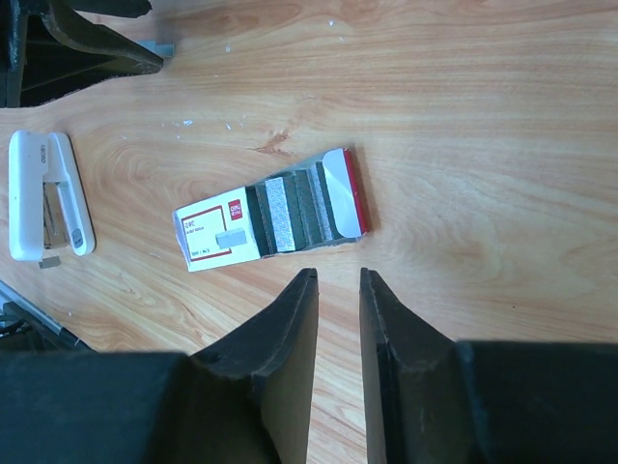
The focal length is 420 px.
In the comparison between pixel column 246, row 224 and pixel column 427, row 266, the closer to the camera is pixel column 427, row 266.
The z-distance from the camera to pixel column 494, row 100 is 5.5 inches.
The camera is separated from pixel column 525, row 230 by 5.5 inches.
